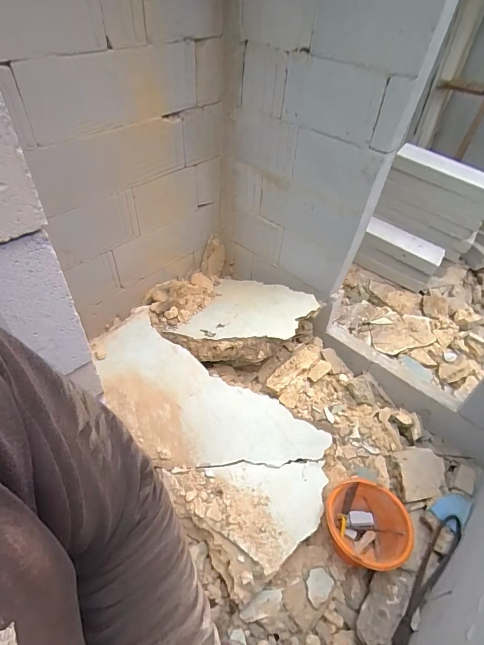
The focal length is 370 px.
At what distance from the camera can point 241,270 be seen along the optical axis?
1963 millimetres

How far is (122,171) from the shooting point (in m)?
1.31

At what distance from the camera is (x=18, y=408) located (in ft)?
0.62

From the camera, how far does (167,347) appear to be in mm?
1329

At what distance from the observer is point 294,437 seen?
132.6 cm

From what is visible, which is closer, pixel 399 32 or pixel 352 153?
pixel 399 32

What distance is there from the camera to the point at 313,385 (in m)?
1.61

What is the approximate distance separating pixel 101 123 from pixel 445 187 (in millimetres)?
1796

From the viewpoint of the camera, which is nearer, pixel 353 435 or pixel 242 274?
pixel 353 435

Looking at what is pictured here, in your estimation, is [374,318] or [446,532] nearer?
[446,532]

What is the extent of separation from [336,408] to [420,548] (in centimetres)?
56.5

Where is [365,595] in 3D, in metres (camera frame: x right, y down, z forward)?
(0.382, 0.847, 1.136)

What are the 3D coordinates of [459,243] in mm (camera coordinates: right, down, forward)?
(1314, -477, 2217)

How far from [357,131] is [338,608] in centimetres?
152.3

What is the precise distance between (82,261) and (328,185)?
97.8cm

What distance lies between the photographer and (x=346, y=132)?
122.9 centimetres

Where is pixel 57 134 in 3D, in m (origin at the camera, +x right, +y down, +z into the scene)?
(-0.543, -0.554, 1.080)

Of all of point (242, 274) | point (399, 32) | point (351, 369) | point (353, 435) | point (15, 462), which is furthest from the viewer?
point (242, 274)

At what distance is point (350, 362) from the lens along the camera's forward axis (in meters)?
1.70

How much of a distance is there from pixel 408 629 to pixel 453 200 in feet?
6.52

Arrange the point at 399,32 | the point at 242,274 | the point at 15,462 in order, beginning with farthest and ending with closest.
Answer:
the point at 242,274, the point at 399,32, the point at 15,462

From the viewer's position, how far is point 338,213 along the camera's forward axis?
4.750 feet

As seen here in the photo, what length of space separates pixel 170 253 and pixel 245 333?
59.6 cm
